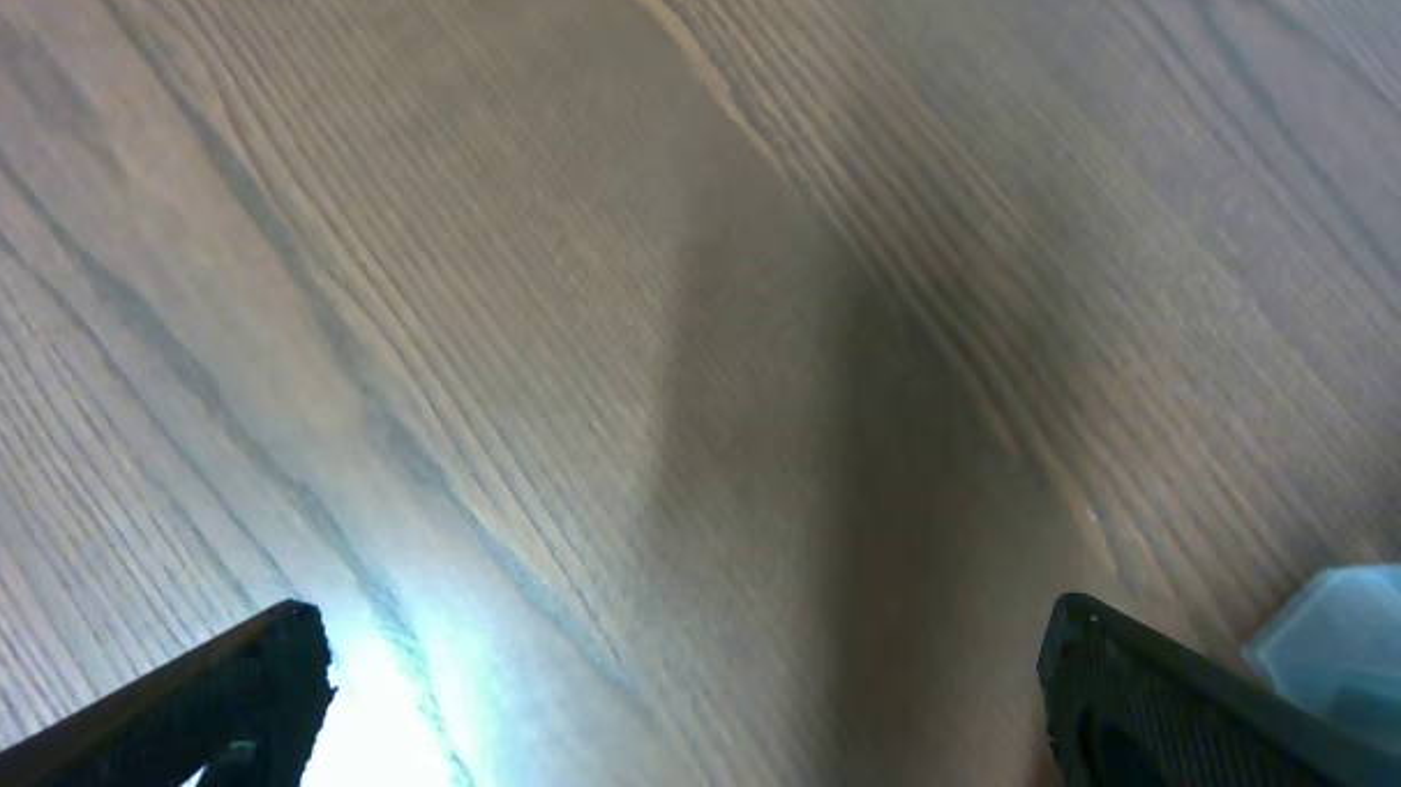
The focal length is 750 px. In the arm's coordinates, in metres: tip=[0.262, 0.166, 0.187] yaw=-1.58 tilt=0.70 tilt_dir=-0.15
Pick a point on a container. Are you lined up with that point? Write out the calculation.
Container: pixel (1335, 633)
Spot straight below the gripper: (597, 583)
Gap right in the image: about 0.310 m
Gap up in the image: about -0.018 m
Image right, in the arm's axes = (cos(yaw), sin(yaw)) = (cos(-1.58), sin(-1.58)) = (-0.009, -1.000)
Image up, in the arm's axes = (-sin(yaw), cos(yaw)) = (1.000, -0.009)
Move = gap right * image right + gap up * image up = 0.310 * (-0.009, -1.000) + (-0.018) * (1.000, -0.009) = (-0.021, -0.310) m
New position = tip + move = (0.262, 0.166) + (-0.021, -0.310) = (0.241, -0.144) m
Distance to move = sqrt((-0.021)^2 + (-0.310)^2) = 0.311 m
Lined up (within 0.02 m)? 0.311 >= 0.02, so no
